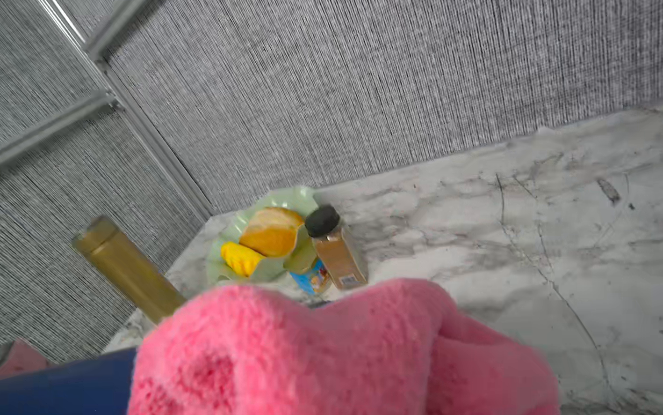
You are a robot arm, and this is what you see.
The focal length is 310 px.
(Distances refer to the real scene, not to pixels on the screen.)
<question>Tell me how far it is between pixel (23, 124) and pixel (213, 384). Answer in a sentence.</question>
<answer>The 3D distance between pixel (23, 124) and pixel (213, 384) comes to 80.8 cm.</answer>
<question>Distance of pixel (370, 85) from the lens? Answer in a sentence.</question>
<answer>The depth of pixel (370, 85) is 57.0 cm.</answer>
<question>Checking: how far is pixel (129, 17) from pixel (249, 263)? Answer in a sentence.</question>
<answer>The Euclidean distance from pixel (129, 17) to pixel (249, 263) measures 53.0 cm.</answer>
<question>Camera-to-pixel (129, 17) range? Answer in a sentence.</question>
<answer>The range from the camera to pixel (129, 17) is 60.4 cm.</answer>
